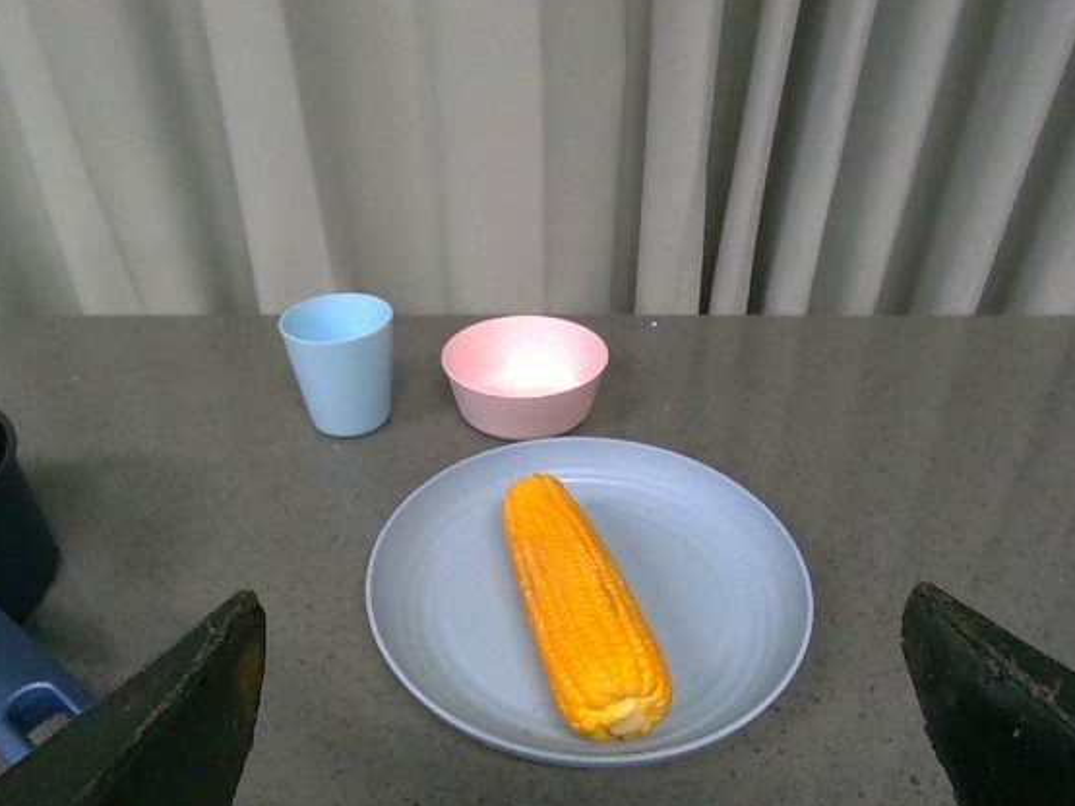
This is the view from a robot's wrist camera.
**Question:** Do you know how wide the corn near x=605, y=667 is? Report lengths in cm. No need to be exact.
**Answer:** roughly 5 cm

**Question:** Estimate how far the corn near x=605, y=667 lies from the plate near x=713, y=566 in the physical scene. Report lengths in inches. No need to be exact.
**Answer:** About 5 in.

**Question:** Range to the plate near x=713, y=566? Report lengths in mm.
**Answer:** Maybe 434 mm.

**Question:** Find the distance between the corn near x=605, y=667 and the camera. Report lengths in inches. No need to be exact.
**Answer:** The depth is 13 in.

